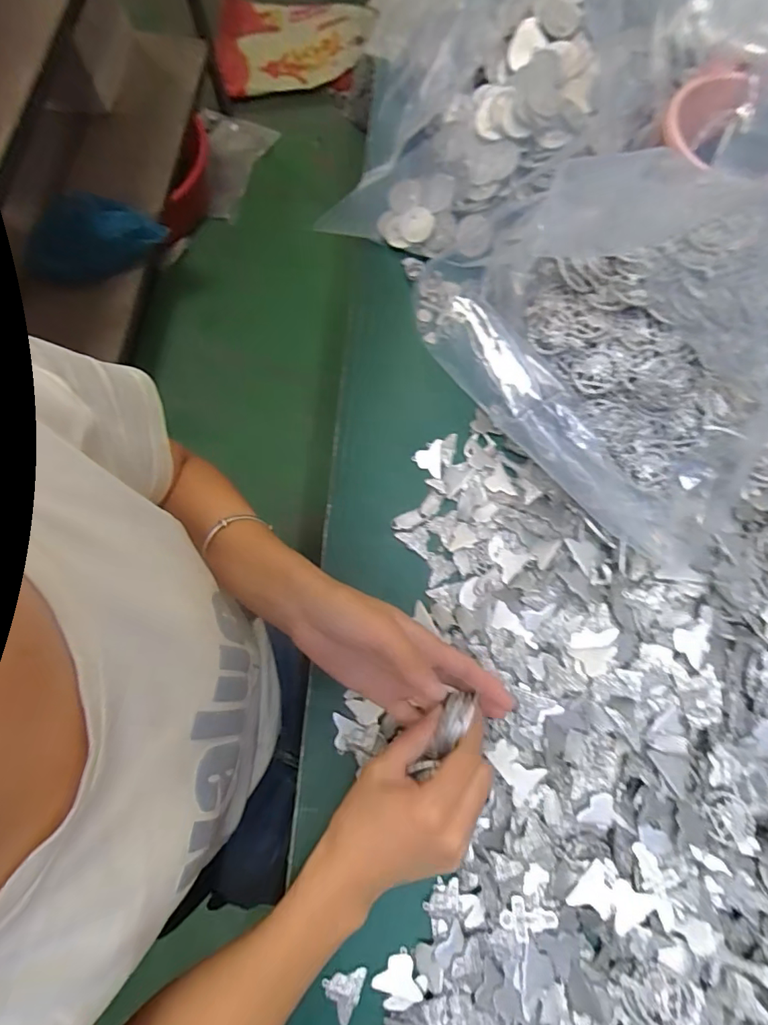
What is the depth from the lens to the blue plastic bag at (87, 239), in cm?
109.9
